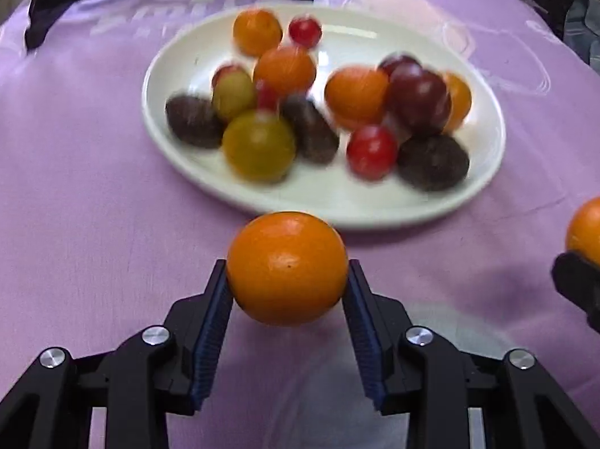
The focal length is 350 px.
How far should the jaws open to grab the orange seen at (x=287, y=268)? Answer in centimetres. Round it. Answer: 4 centimetres
